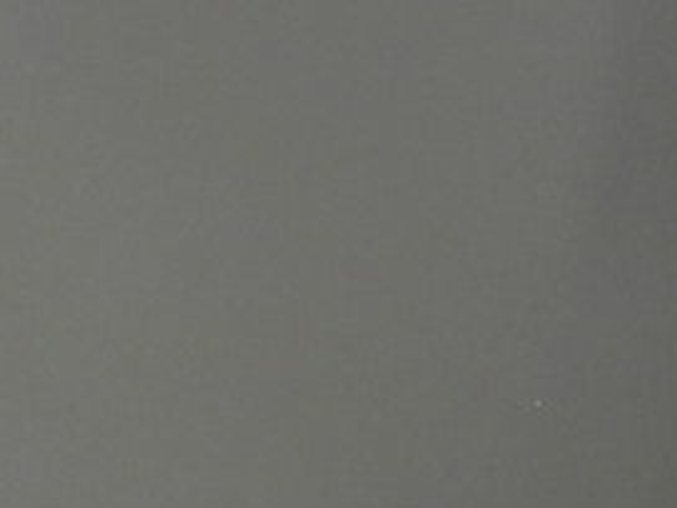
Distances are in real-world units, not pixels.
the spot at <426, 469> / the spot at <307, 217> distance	3.4 in
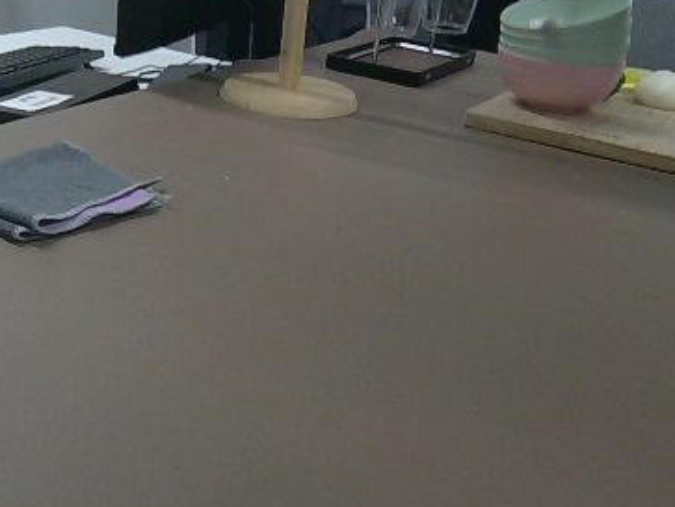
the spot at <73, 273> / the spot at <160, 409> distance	5.8 in
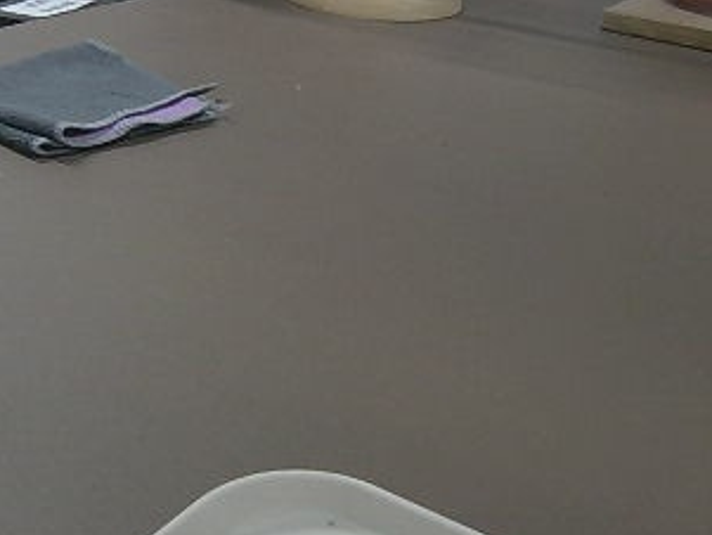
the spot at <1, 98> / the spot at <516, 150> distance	11.0 in
